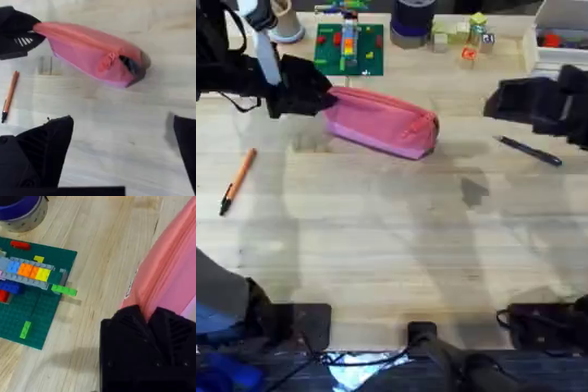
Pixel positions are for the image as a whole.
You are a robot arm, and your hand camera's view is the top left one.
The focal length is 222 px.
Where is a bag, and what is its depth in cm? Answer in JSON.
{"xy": [91, 53], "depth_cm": 36.8}
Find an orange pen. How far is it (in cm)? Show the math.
Position in the image: (9, 95)
Edge pixels: (2, 123), (17, 70)
Apparent size = sqrt((17 - 2)**2 + (123 - 70)**2) = 55 px
Physical size ~ 14.8 cm
Depth = focal length * physical size / apparent size = 222 * 14.8 / 55 = 59.7 cm
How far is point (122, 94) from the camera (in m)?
0.43
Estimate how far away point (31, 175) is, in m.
0.11
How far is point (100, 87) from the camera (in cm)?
45.3
